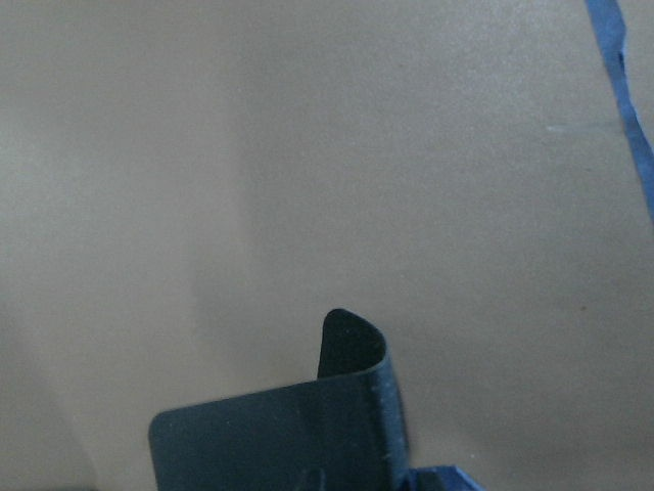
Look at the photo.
Q1. What is the distance between the camera and pixel <569, 295> in centimetres?
A1. 17.2 cm

Q2. What is the distance between the camera and pixel <375, 83> in centimetres?
A2. 20.4 cm

Q3. What is the distance between the camera and pixel <603, 467> in centimetres?
A3. 16.4 cm

Q4. What is the distance between the camera and pixel <572, 206> in centimetres?
A4. 17.4 cm

Q5. What is the distance between the camera and pixel <237, 161> in centimetres?
A5. 22.4 cm

Q6. What is the distance between the camera and pixel <427, 428> in centimetres?
A6. 18.5 cm

